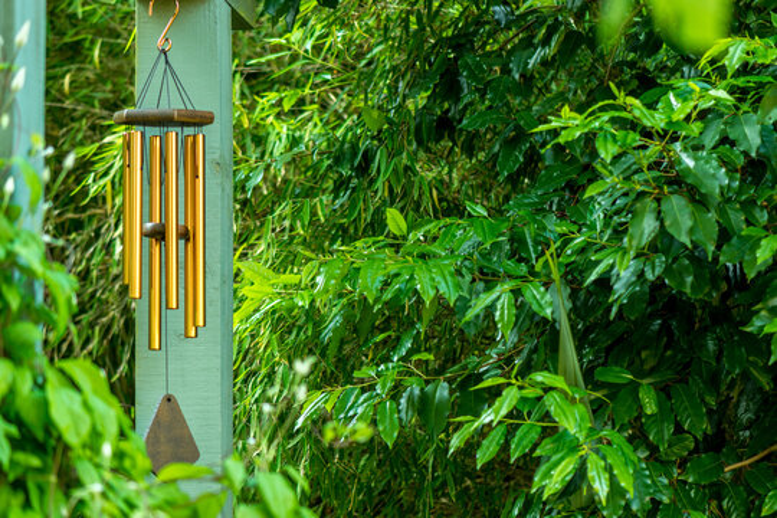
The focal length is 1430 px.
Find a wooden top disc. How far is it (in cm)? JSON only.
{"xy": [163, 117], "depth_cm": 148.8}
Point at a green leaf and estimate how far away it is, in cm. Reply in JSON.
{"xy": [66, 410], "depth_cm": 103.0}
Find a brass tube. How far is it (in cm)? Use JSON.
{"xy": [154, 248], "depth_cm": 151.1}
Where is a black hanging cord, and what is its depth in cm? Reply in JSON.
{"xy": [166, 84], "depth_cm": 156.6}
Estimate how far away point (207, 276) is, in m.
1.549
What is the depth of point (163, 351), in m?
1.548
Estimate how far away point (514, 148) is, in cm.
170.6
